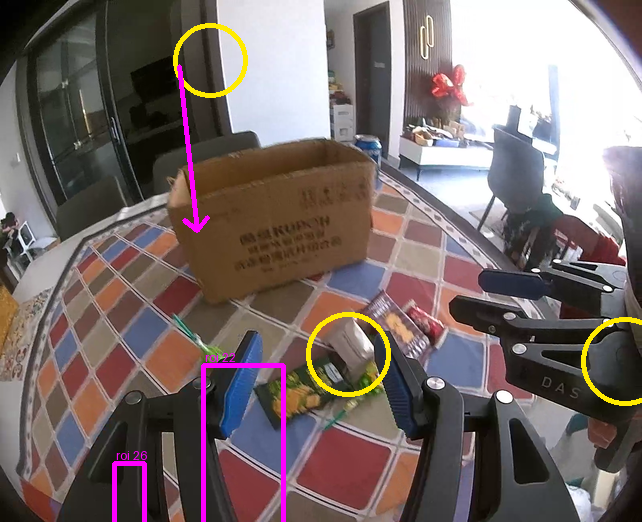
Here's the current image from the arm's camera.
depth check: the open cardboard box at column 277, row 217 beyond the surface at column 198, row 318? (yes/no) no
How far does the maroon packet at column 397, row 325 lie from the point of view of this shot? 9.8 inches
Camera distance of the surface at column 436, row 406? 2.5 inches
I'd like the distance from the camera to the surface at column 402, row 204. 18.7 inches
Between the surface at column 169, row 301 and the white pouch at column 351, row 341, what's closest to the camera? the white pouch at column 351, row 341
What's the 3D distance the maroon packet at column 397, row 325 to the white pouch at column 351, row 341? 2.2 inches
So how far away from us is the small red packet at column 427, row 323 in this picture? 9.9 inches
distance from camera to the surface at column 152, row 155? 96.7 inches
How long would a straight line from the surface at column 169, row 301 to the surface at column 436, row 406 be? 14.3 inches
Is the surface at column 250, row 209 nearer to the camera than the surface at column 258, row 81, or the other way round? the surface at column 250, row 209
